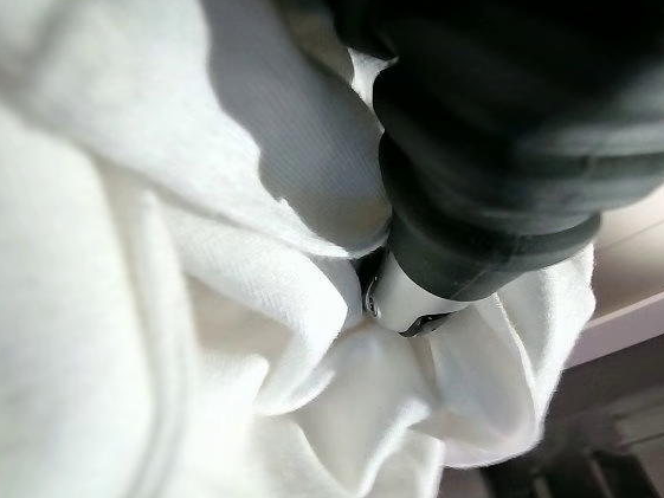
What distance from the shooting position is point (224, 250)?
73 mm

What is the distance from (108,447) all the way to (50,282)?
0.035 meters

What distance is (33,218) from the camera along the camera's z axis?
0.214ft

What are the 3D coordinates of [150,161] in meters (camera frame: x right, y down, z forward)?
(-0.034, -0.016, 0.068)

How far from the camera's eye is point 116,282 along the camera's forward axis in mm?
73

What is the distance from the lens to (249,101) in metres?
0.072

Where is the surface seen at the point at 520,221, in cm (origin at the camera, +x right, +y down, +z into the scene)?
(3.3, -0.5, 6.6)

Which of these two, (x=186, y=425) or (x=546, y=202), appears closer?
(x=546, y=202)

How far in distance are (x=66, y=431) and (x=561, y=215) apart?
99 mm

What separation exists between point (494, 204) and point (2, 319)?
89mm

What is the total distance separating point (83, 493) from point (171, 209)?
59 mm

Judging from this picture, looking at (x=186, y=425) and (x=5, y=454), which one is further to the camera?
(x=186, y=425)

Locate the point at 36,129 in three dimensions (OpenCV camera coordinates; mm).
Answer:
(-51, -21, 64)

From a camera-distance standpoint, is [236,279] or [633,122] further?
[236,279]

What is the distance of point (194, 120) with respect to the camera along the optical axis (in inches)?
2.77

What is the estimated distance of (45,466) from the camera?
6.3 centimetres

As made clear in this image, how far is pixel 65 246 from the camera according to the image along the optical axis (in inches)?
2.66

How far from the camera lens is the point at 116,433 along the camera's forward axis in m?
0.072

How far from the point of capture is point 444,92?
0.059 m

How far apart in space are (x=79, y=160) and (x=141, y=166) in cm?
1.1

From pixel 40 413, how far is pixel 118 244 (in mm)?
34
